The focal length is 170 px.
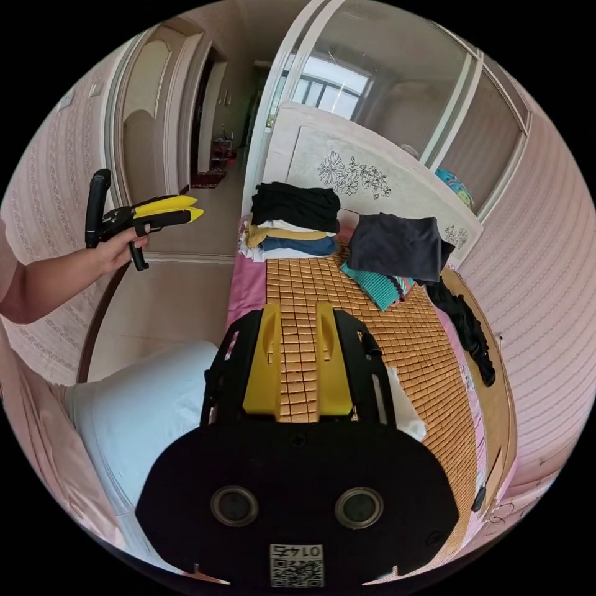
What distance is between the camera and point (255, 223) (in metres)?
0.560
